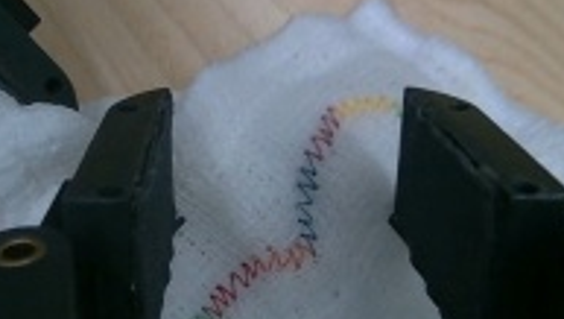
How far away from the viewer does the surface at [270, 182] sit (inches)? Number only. 3.8
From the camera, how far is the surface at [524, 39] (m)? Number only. 0.155
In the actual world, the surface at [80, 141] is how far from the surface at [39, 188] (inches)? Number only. 0.3
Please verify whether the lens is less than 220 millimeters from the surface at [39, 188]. yes
